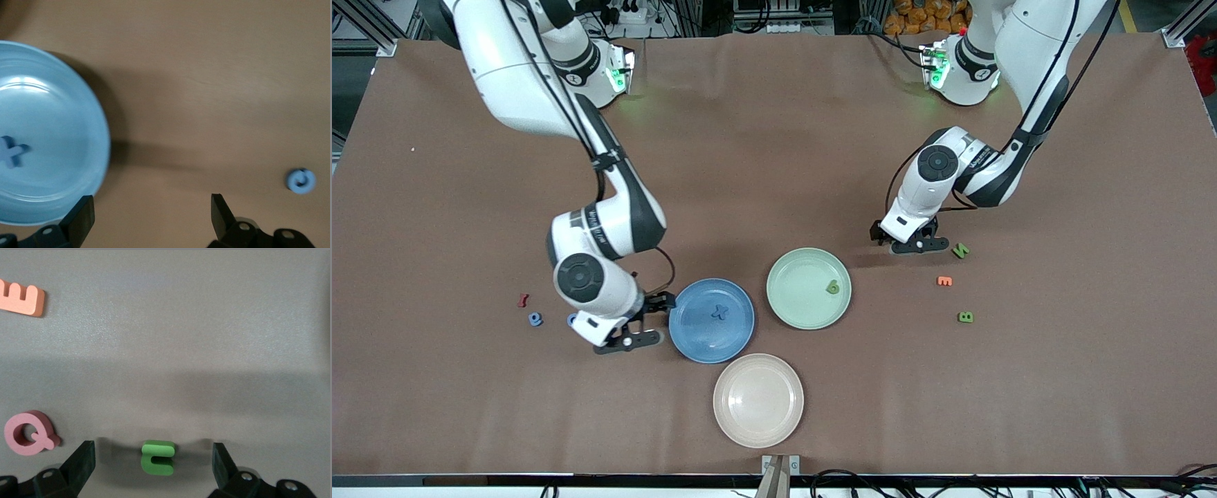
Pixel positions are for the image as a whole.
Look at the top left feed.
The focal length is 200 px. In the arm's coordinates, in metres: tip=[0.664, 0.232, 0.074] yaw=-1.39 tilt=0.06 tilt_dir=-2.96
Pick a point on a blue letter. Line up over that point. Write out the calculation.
Blue letter: at (301, 181)
Where the gripper would land: (156, 163)
Error right in the image ~ 0.178 m
Error up in the image ~ -0.026 m
Image right, in the arm's axes = (cos(yaw), sin(yaw)) = (cos(-1.39), sin(-1.39)) = (0.180, -0.984)
Image up, in the arm's axes = (-sin(yaw), cos(yaw)) = (0.984, 0.180)
Move = error right * image right + error up * image up = 0.178 * (0.180, -0.984) + (-0.026) * (0.984, 0.180) = (0.006, -0.180) m
Target = tip + move = (0.664, 0.232) + (0.006, -0.180) = (0.670, 0.052) m
Distance to move = sqrt(0.006**2 + (-0.180)**2) = 0.180 m
Lined up already (within 0.02 m)? 0.180 >= 0.02, so no
